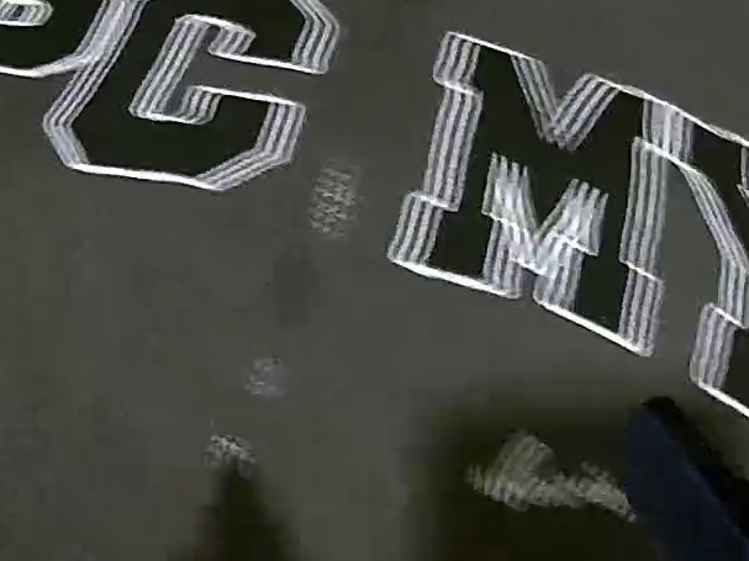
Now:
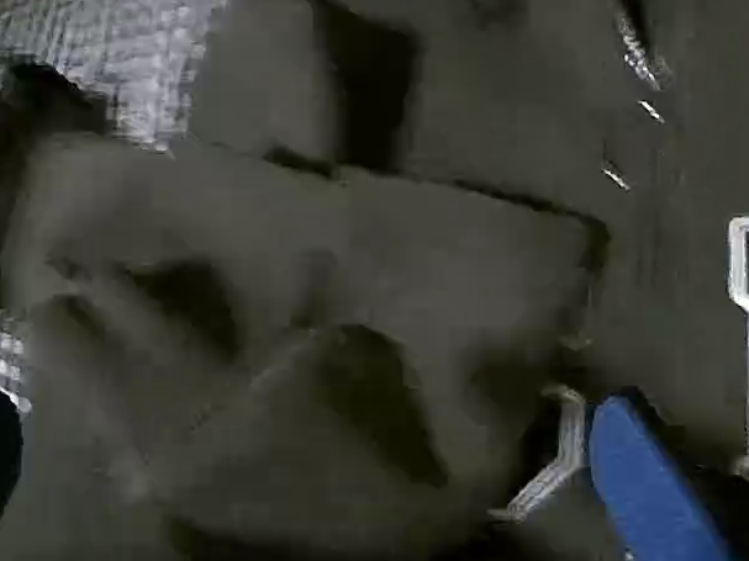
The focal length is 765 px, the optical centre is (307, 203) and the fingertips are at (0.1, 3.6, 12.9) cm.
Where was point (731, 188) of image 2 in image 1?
[464, 17]
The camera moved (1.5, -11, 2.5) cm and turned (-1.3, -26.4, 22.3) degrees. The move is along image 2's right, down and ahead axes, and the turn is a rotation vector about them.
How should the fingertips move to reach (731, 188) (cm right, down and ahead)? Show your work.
In image 1: (464, 17)
Lens distortion: significant, but it mostly cancels in the depth
With the camera's turn undone = (464, 17) rotated by (1.3, 26.4, -22.3) degrees = (779, -176)
Shift in y = -176 - 188 = -364 px
Pixels from centre = -176 - 203 = -379 px
Depth = (focal length × move down - pixels from centre × move ahead) / shift = (765 × (-11) - (-379) × 2.5) / (-364) = (-8415 - (-947.5)) / (-364) = -7467.5 / (-364) = 20.5 cm
Right of the camera ≈ 12.8 cm
Down from the camera ≈ -0.5 cm
From the fingertips = (right, down, depth) - fingertips = (12.8, -0.5, 20.5) - (0.1, 3.6, 12.9) = (12.7, -4.1, 7.6) cm
Between the fingers? no
